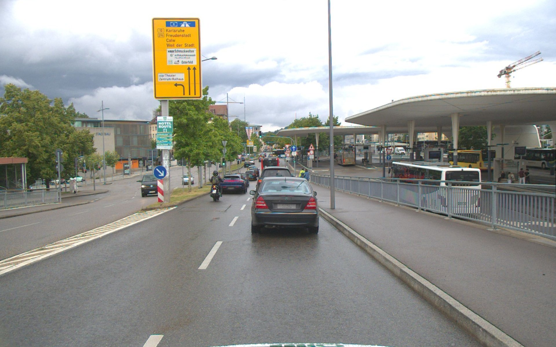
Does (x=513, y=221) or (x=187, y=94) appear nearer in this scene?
(x=513, y=221)

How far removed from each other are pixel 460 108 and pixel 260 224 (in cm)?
2682

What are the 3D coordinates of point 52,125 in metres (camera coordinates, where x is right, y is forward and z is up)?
(-25.33, 51.51, 4.69)

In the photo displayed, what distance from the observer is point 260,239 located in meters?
10.8

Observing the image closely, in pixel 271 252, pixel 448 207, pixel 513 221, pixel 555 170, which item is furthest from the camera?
pixel 555 170

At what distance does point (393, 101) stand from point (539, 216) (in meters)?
30.6

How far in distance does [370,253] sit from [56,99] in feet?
191

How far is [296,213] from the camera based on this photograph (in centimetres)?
1079

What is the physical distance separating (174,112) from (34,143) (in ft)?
74.8

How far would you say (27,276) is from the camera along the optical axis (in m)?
6.72

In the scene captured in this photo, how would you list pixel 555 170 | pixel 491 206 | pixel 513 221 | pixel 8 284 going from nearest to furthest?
pixel 8 284, pixel 513 221, pixel 491 206, pixel 555 170

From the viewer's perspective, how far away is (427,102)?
1317 inches

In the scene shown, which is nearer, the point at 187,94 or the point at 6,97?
the point at 187,94

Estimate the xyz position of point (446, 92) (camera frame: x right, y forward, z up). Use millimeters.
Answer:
(11219, 31887, 5122)

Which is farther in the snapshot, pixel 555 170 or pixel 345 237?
pixel 555 170

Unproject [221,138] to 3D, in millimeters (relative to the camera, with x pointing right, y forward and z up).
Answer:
(-6598, 50462, 3304)

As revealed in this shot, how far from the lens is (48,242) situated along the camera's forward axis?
10.9 meters

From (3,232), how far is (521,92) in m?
28.7

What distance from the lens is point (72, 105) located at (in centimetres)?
5879

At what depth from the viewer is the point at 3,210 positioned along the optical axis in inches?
987

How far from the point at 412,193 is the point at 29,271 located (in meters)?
12.3

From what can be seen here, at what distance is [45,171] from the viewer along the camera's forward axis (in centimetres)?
4886

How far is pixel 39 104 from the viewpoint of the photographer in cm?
4993
